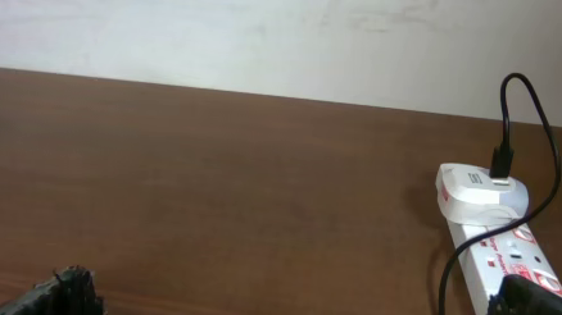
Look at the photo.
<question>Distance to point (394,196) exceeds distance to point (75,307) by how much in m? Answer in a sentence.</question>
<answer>The difference in camera distance, point (394,196) minus point (75,307), is 0.335 metres.</answer>
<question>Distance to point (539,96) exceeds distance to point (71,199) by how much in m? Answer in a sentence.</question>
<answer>The difference in camera distance, point (539,96) minus point (71,199), is 0.181 metres.</answer>
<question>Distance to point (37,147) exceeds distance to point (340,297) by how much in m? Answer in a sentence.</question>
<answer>The difference in camera distance, point (37,147) minus point (340,297), is 0.157 metres.</answer>
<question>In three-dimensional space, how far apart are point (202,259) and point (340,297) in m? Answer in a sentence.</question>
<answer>The distance separating point (202,259) and point (340,297) is roughly 0.113 metres.</answer>
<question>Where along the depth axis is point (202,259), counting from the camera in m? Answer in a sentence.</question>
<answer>Point (202,259) is at a depth of 0.338 metres.</answer>
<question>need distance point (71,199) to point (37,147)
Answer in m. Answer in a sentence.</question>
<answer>In the real scene, point (71,199) and point (37,147) are separated by 0.116 metres, point to point.</answer>
